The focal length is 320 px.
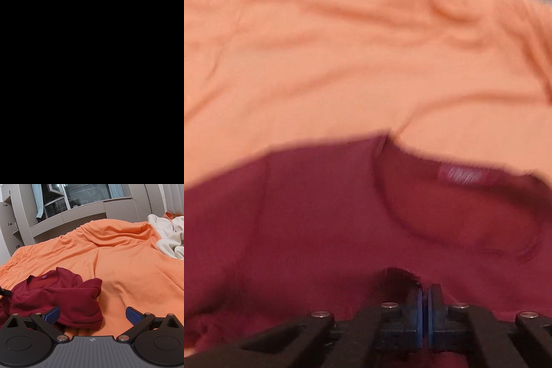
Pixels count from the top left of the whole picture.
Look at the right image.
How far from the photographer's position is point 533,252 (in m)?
0.25

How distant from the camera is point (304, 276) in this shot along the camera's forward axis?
196 mm

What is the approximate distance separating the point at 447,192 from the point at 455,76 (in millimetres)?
252

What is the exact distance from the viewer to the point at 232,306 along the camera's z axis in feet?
0.57

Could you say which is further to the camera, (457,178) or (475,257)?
(457,178)

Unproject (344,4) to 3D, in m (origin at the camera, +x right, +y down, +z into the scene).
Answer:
(-0.063, -0.363, 0.570)

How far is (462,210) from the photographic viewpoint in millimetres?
275

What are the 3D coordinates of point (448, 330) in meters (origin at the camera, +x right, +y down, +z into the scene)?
(0.025, 0.047, 0.093)

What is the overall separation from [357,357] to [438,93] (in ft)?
1.29

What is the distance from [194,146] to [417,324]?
288mm

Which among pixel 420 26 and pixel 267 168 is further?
pixel 420 26

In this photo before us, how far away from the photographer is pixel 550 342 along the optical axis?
0.07m

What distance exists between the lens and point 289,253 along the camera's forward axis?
20.3 cm

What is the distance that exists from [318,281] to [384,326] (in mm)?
110

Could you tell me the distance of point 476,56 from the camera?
0.53m

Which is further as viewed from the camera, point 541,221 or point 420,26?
point 420,26

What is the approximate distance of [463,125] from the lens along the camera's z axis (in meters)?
0.38
